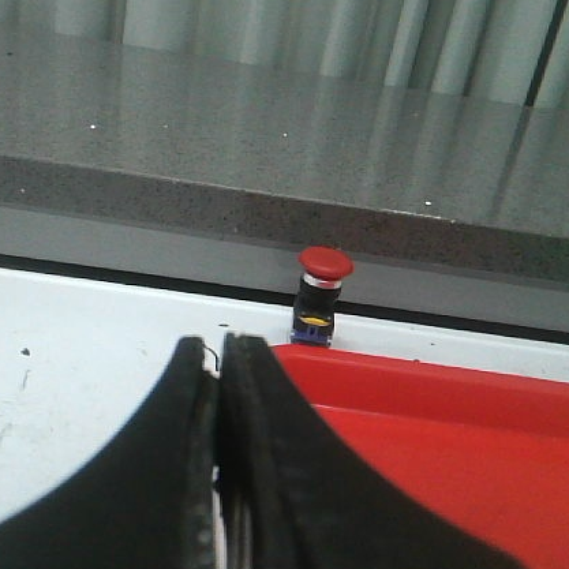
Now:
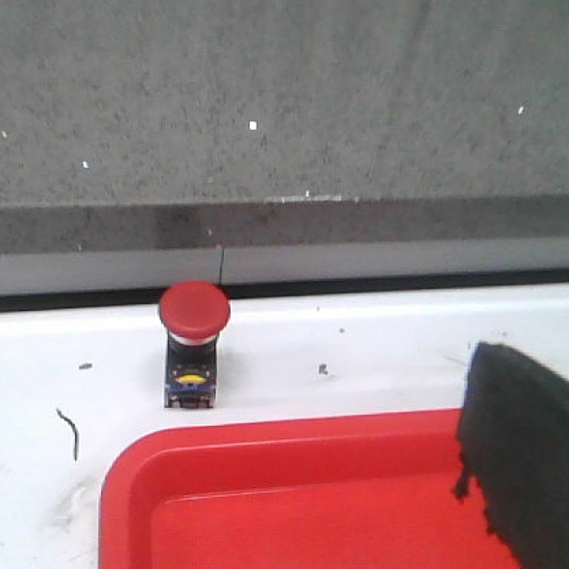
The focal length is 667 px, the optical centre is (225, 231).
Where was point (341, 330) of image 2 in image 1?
[432, 344]
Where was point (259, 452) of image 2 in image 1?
[369, 372]
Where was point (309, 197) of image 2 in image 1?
[415, 214]
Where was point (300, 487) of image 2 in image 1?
[399, 418]
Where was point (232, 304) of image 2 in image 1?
[339, 313]
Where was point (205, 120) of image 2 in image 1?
[332, 171]
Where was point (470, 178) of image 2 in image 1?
[544, 227]
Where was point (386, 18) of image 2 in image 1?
[471, 153]
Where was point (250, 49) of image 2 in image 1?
[364, 149]
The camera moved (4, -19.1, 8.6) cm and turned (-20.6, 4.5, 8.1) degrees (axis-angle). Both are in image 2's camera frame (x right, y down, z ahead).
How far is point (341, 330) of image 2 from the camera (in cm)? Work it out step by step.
Same point in image 1: (432, 344)
Lens distortion: small
Corrected for the turn = (432, 344) rotated by (20.6, -4.5, -8.1) degrees = (374, 76)
Disparity in y = 76 − 330 = -254 px
Pixels from centre = 76 − 231 = -155 px
Depth = (focal length × move down − pixels from centre × move ahead) / disparity = (667 × (-19.1) − (-155) × 8.6) / (-254) = (-12739.7 − (-1333)) / (-254) = -11406.7 / (-254) = 44.9 cm
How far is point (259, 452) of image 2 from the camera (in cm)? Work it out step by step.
Same point in image 1: (369, 372)
Lens distortion: small
Corrected for the turn = (369, 372) rotated by (20.6, -4.5, -8.1) degrees = (315, 112)
Disparity in y = 112 − 452 = -340 px
Pixels from centre = 112 − 231 = -119 px
Depth = (focal length × move down − pixels from centre × move ahead) / disparity = (667 × (-19.1) − (-119) × 8.6) / (-340) = (-12739.7 − (-1023.4)) / (-340) = -11716.3 / (-340) = 34.5 cm
